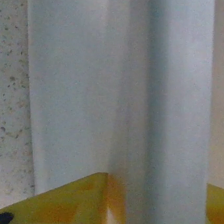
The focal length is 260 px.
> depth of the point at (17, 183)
approximately 209 mm
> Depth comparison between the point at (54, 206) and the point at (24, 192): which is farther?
the point at (24, 192)
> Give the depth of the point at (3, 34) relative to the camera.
approximately 187 mm
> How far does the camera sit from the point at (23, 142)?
approximately 207 mm
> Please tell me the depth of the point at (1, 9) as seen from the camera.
approximately 184 mm
